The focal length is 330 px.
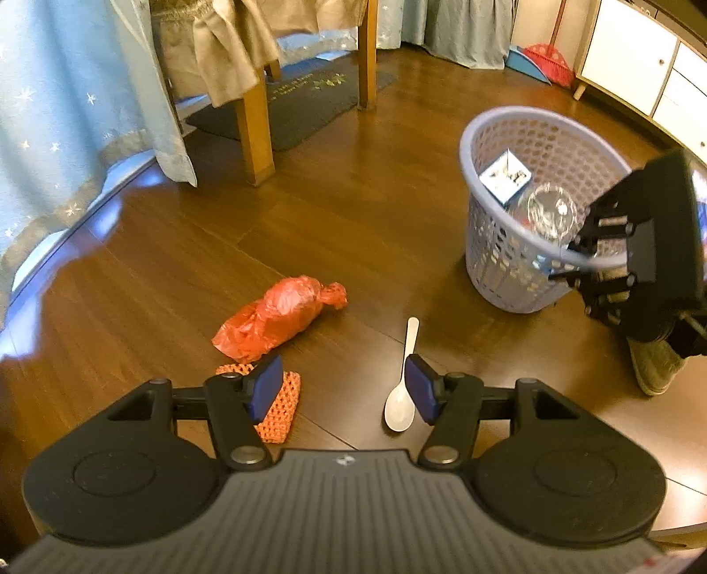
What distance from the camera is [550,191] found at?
0.264 metres

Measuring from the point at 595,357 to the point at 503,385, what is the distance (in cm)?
18.3

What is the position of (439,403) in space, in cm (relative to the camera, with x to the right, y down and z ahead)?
(2.8, 3.7, 9.1)

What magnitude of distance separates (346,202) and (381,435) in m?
0.375

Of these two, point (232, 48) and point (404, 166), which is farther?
point (404, 166)

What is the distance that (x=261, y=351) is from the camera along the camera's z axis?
0.365m

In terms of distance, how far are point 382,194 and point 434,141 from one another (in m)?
0.241

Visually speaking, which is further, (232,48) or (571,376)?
(571,376)

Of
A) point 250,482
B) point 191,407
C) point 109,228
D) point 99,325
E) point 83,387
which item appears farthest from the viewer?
point 109,228

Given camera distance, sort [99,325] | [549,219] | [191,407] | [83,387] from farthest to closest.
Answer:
[99,325]
[83,387]
[549,219]
[191,407]

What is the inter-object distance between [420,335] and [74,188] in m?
0.666

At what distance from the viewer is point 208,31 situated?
301 millimetres

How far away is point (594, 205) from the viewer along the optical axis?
8.14 inches

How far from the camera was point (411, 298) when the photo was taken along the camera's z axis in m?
0.442

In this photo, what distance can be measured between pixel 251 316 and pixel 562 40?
1682 mm

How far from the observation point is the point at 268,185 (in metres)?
0.575

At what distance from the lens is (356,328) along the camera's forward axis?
0.416 m

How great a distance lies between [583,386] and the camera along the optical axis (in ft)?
1.182

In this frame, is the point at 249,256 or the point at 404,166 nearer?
the point at 249,256

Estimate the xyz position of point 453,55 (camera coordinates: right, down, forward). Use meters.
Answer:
(0.433, -0.906, 1.037)

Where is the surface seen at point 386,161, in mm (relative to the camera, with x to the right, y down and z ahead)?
(81, -236, 621)

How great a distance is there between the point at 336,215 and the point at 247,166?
0.189 m

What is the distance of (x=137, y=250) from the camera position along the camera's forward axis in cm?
48.7
